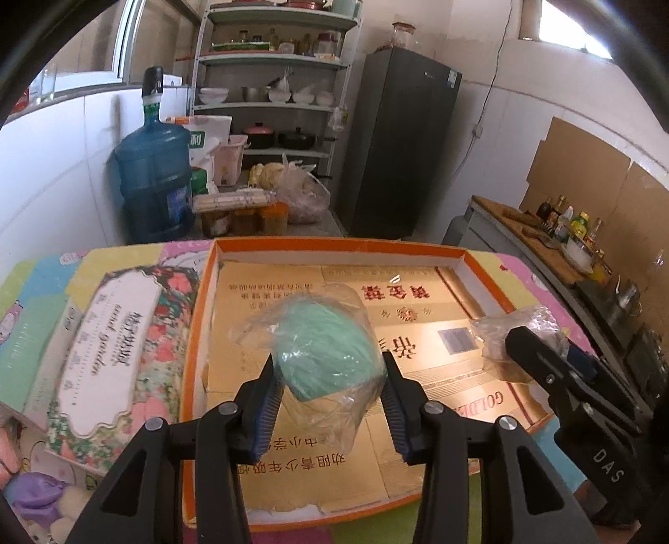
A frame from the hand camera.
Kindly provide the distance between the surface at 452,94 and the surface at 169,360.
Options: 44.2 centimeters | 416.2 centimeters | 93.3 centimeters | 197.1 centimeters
197.1 centimeters
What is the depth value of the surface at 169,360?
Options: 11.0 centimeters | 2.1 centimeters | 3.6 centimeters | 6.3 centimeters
11.0 centimeters
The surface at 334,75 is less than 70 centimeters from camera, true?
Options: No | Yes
No
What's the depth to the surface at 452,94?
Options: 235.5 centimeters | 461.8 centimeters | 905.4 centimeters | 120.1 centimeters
120.1 centimeters
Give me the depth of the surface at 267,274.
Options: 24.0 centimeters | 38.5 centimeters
24.0 centimeters
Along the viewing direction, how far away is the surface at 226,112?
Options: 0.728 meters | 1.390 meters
1.390 meters
